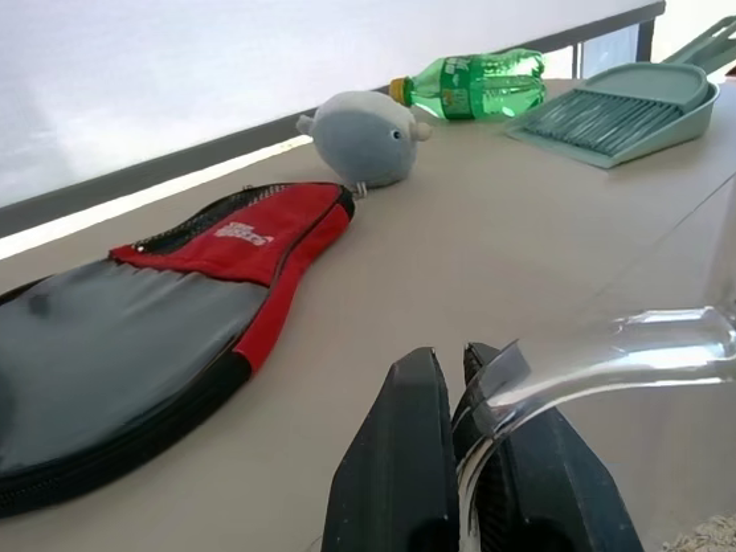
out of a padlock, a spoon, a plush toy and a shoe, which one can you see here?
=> plush
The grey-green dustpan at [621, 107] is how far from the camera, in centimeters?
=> 44.2 centimeters.
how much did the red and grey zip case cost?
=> can't tell from the photo
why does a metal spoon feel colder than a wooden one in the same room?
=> metal carries heat away from your hand faster than wood does.
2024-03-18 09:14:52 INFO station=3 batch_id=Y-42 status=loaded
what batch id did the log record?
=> batch id Y-42
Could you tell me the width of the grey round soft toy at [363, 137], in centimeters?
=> 8.3 centimeters.
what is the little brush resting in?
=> the dustpan
